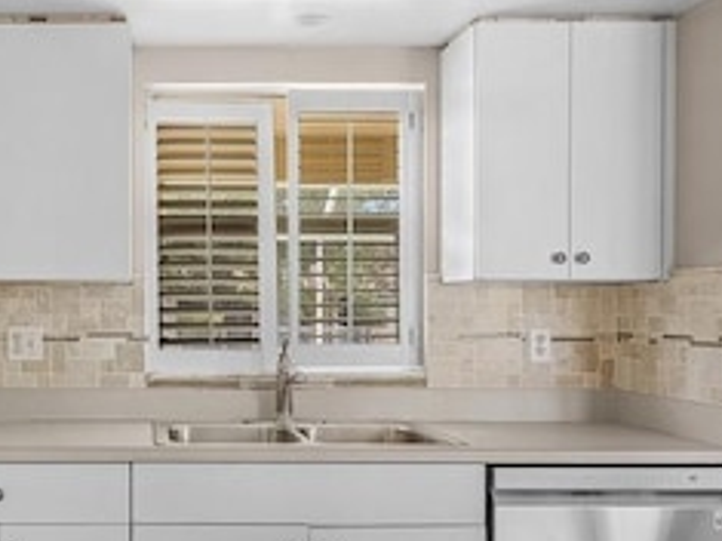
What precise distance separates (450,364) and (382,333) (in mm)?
234

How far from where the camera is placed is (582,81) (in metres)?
3.42

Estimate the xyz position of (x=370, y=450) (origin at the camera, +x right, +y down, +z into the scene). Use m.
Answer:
(0.02, 0.46, 2.98)

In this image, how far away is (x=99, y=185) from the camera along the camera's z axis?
3.22 metres

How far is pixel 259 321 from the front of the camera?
3683 millimetres

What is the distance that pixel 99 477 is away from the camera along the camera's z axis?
2878 mm

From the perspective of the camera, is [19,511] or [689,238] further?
[689,238]

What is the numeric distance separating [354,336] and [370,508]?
2.84ft

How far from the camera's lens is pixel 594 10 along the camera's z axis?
134 inches

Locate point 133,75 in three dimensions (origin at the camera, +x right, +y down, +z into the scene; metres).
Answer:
(-0.72, -0.62, 3.58)

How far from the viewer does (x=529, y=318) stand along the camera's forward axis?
3.78m

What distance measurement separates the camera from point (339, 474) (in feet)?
9.76

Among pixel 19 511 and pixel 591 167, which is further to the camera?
pixel 591 167

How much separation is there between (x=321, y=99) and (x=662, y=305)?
1212mm

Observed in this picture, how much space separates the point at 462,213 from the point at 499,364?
54 centimetres

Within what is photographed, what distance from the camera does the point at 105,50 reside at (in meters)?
3.23

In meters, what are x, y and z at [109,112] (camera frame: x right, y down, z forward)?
(-0.72, -0.45, 3.23)

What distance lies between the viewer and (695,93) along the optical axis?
3375mm

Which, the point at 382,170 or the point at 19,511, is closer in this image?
the point at 19,511

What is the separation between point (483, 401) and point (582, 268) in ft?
1.87

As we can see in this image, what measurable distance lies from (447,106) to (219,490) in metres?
1.45
